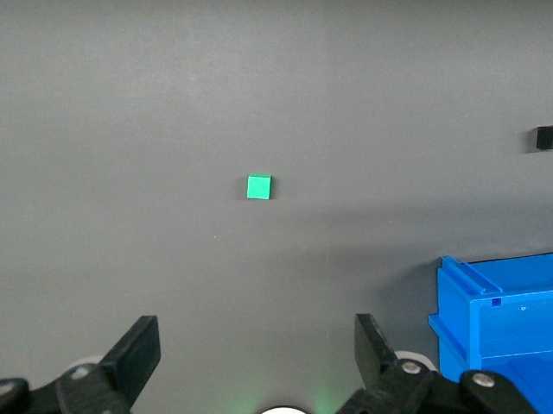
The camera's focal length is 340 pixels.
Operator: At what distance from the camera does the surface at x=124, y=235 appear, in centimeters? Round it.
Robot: The camera is 60 cm from the surface at x=124, y=235.
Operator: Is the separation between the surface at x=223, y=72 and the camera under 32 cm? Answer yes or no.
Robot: no
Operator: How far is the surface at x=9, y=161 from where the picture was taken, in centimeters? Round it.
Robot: 56 cm.
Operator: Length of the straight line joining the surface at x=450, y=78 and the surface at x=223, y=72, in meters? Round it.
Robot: My estimate is 0.36 m.
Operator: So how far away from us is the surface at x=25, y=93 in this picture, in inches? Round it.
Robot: I'd estimate 21 in.
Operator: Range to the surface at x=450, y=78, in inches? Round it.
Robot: Somewhere near 21 in.
